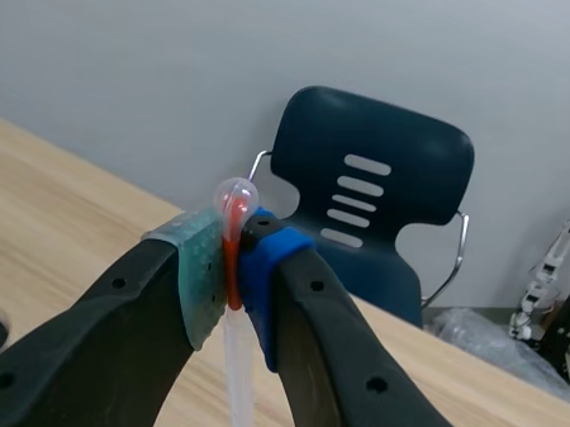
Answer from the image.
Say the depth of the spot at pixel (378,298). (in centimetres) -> It's roughly 110.3 centimeters from the lens.
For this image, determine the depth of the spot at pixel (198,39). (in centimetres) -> Roughly 107.3 centimeters from the viewpoint.
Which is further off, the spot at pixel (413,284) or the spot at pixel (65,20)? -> It would be the spot at pixel (413,284).
